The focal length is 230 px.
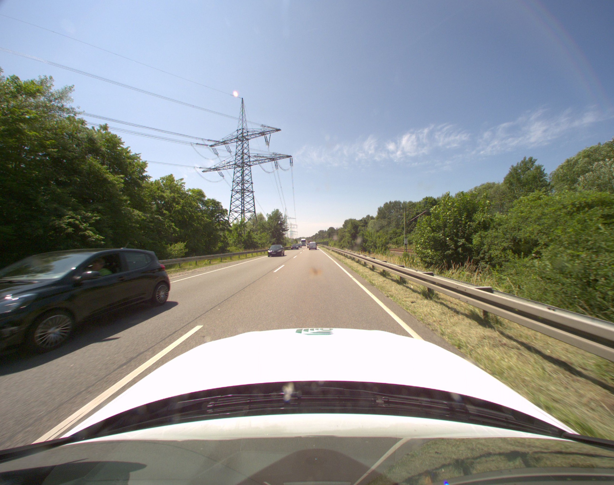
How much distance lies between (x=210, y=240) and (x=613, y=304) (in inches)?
1391

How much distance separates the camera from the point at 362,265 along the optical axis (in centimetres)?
1381

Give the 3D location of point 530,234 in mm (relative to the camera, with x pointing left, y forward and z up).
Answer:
(-7568, 7929, 229)

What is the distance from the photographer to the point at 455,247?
11148 millimetres

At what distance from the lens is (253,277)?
406 inches

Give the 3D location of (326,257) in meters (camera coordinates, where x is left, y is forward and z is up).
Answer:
(-1.50, 23.53, -1.62)

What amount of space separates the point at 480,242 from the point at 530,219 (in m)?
1.96

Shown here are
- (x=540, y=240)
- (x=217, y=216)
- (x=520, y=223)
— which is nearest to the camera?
(x=540, y=240)

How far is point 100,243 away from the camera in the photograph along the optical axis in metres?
12.3

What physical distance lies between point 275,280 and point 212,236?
29.0 m

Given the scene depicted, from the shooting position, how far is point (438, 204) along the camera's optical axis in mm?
12724

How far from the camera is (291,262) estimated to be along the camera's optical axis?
17.7m

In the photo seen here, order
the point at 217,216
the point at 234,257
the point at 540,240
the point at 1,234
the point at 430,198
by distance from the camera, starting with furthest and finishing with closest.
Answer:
the point at 430,198, the point at 217,216, the point at 234,257, the point at 1,234, the point at 540,240

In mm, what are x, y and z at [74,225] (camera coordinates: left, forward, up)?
(12294, 11899, 784)

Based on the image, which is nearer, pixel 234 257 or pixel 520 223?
pixel 520 223

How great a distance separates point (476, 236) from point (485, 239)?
0.51 m

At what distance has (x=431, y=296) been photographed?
19.3ft

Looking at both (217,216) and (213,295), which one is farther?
(217,216)

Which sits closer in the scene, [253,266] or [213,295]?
[213,295]

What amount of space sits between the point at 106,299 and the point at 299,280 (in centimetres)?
596

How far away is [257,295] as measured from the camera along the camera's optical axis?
6.70 meters

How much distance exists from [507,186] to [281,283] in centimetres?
5948

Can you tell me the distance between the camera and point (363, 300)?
5945 millimetres
